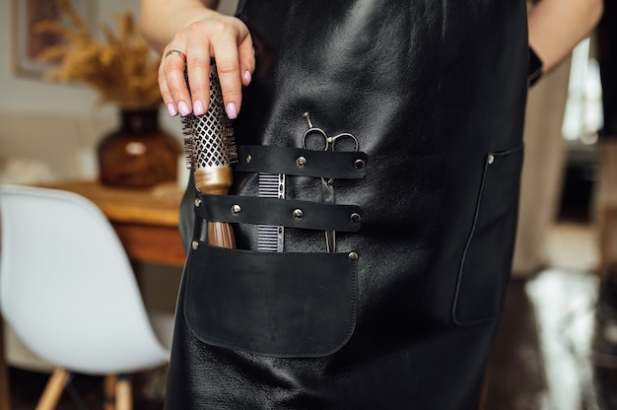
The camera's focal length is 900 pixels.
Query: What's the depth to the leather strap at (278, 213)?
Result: roughly 34.3 inches
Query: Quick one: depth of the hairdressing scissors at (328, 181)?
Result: roughly 34.9 inches
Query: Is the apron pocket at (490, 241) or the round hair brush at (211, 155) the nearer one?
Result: the round hair brush
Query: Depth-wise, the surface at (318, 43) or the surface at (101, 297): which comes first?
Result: the surface at (318, 43)
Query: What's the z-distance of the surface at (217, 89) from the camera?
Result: roughly 34.7 inches
